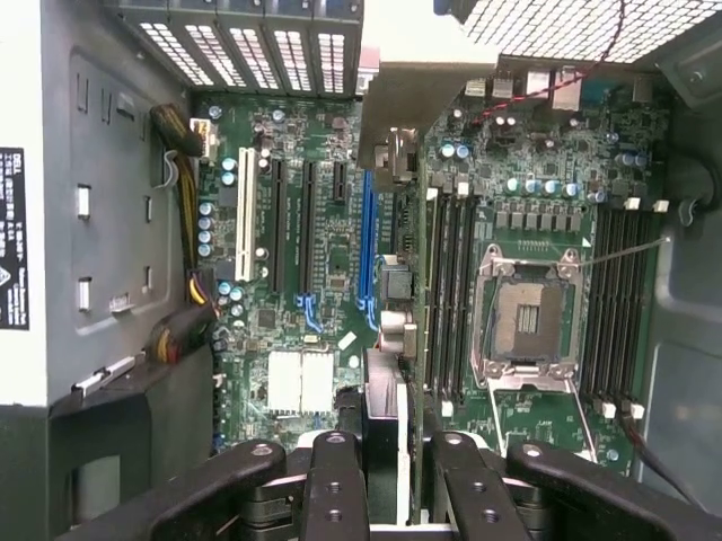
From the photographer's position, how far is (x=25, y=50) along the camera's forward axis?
151 millimetres

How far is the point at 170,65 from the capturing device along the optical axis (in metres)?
0.25

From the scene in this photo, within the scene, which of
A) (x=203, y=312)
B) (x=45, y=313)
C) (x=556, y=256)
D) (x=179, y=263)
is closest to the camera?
(x=45, y=313)

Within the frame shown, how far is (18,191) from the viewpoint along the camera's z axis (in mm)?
154

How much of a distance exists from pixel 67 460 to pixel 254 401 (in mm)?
149

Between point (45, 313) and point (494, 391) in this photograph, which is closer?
point (45, 313)

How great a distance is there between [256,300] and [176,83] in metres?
0.14

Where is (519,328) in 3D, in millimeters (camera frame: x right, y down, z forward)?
(113, 37, 313)

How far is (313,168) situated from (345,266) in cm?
6.9

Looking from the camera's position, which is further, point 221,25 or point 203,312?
point 203,312

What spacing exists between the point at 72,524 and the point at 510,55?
1.055ft

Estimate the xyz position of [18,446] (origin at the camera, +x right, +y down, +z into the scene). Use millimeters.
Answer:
(-125, 63, 161)

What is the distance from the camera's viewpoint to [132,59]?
0.702 ft

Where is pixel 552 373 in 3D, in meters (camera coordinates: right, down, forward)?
(0.136, 0.069, 0.313)

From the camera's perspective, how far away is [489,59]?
8.6 centimetres

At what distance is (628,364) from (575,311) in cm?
5.5

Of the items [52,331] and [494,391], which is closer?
[52,331]

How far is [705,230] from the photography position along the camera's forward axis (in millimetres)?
279

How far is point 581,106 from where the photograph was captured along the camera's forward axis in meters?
0.30

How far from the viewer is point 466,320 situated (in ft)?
1.02

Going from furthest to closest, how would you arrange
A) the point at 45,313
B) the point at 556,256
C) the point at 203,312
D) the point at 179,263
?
1. the point at 556,256
2. the point at 179,263
3. the point at 203,312
4. the point at 45,313

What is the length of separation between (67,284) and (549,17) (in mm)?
250

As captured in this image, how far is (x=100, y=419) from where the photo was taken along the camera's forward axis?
17.6 centimetres
